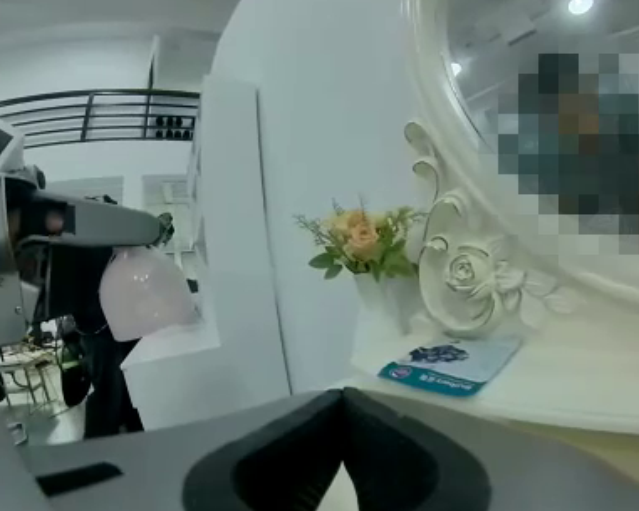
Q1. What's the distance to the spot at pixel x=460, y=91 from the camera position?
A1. 28.8 centimeters

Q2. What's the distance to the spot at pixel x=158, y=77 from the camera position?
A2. 301.4 centimeters

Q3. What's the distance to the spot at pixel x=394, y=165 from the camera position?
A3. 42.0 centimeters

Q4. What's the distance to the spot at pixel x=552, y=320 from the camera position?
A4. 20.0 centimeters

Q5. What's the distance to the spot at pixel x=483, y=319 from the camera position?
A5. 27.0 centimeters

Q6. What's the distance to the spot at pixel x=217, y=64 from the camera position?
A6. 223.8 centimeters

